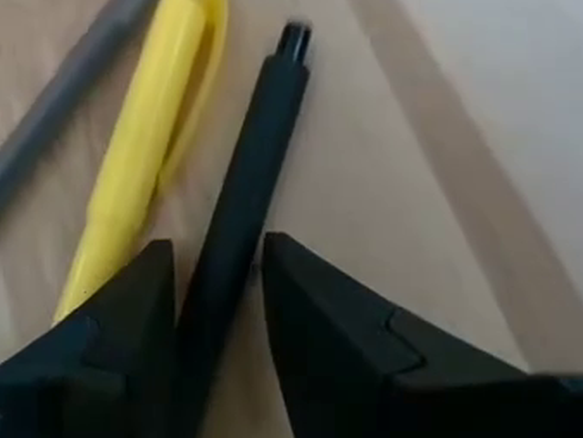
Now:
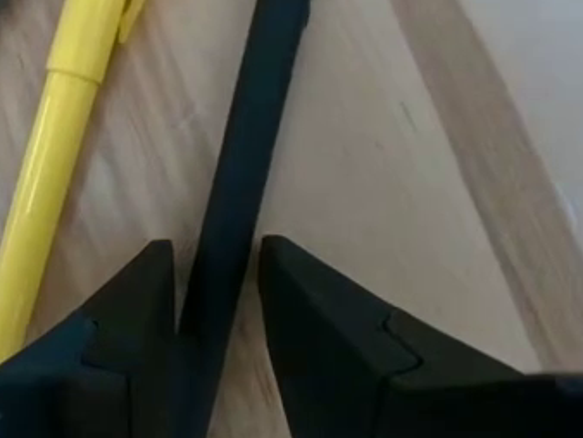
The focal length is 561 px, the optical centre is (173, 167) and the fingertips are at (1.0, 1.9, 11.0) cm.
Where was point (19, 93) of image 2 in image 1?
[56, 239]
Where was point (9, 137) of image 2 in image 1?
[42, 281]
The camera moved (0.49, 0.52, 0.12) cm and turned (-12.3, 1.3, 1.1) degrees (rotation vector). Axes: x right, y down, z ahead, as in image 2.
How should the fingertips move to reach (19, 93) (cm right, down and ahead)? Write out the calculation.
Match in image 1: (56, 239)
Lens distortion: small
With the camera's turn undone = (56, 239) rotated by (12.3, -1.3, -1.1) degrees = (43, 120)
Disparity in y = 120 - 93 = 27 px
Pixels from centre = 120 - 167 = -47 px
Depth = (focal length * move down - pixels from centre * move ahead) / disparity = (561 * 0.52 - (-47) * 0.12) / 27 = (291.72 - (-5.64)) / 27 = 297.36 / 27 = 11.0 cm
Right of the camera = (x - centre x) * depth / focal length = (19 - 173) * 11.0 / 561 = -3.0 cm
Down from the camera = (y - centre y) * depth / focal length = (93 - 167) * 11.0 / 561 = -1.5 cm
From the fingertips = (right, down, depth) - fingertips = (-3.0, -1.5, 11.0) - (1.0, 1.9, 11.0) = (-4.0, -3.4, 0.0) cm
Between the fingers? no
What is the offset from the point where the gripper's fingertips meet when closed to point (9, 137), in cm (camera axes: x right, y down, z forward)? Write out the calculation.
Match in image 1: (42, 281)
Lens distortion: small
With the camera's turn undone = (42, 281) rotated by (12.3, -1.3, -1.1) degrees = (32, 162)
Disparity in y = 162 - 137 = 25 px
Pixels from centre = 162 - 167 = -5 px
Depth = (focal length * move down - pixels from centre * move ahead) / disparity = (561 * 0.52 - (-5) * 0.12) / 25 = (291.72 - (-0.6)) / 25 = 292.32 / 25 = 11.7 cm
Right of the camera = (x - centre x) * depth / focal length = (9 - 173) * 11.7 / 561 = -3.4 cm
Down from the camera = (y - centre y) * depth / focal length = (137 - 167) * 11.7 / 561 = -0.6 cm
From the fingertips = (right, down, depth) - fingertips = (-3.4, -0.6, 11.7) - (1.0, 1.9, 11.0) = (-4.4, -2.5, 0.7) cm
Between the fingers? no
